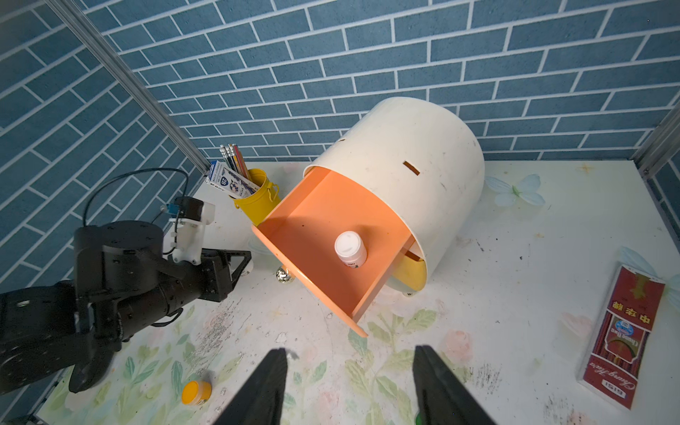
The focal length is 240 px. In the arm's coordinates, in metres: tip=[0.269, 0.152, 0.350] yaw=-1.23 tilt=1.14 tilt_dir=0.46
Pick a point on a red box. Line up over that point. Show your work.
Red box: pixel (610, 368)
Going straight down, the gripper lands at: (400, 405)
Error right in the image ≈ 0.283 m
Error up in the image ≈ 0.036 m
Image right, in the arm's axes = (cos(yaw), sin(yaw)) = (cos(-1.23), sin(-1.23)) = (0.334, -0.942)
Image up, in the arm's axes = (-sin(yaw), cos(yaw)) = (0.942, 0.334)
Move = error right · image right + error up · image up = 0.283 · (0.334, -0.942) + 0.036 · (0.942, 0.334) = (0.128, -0.255) m
Goal = tip + move = (0.269, 0.152) + (0.128, -0.255) = (0.397, -0.103) m
Distance to move = √(0.128² + (-0.255)²) = 0.285 m
Lined up already (within 0.02 m)? 0.285 ≥ 0.02, so no
